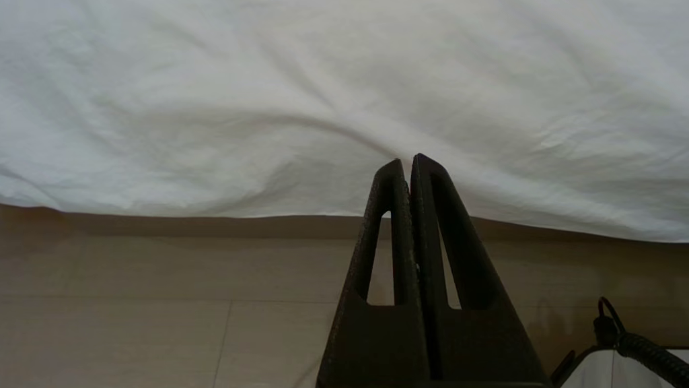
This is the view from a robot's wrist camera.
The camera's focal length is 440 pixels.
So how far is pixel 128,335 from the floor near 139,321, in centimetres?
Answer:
roughly 2.8 cm
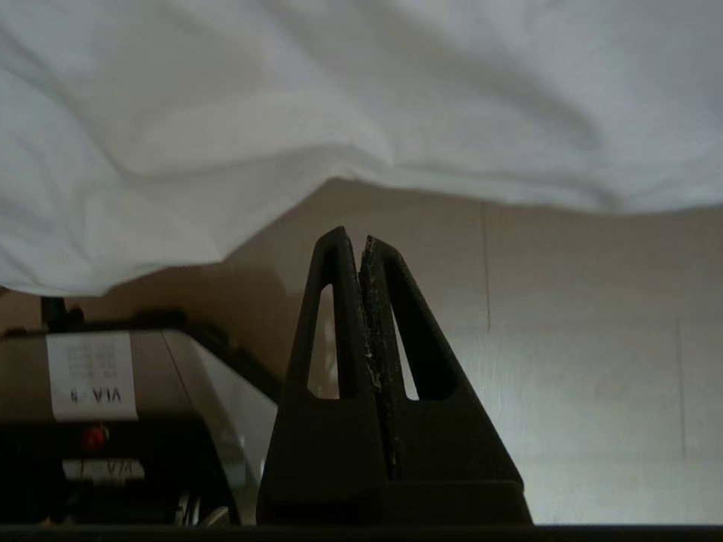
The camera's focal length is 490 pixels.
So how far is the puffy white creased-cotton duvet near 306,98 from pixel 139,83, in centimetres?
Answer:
roughly 8.3 cm
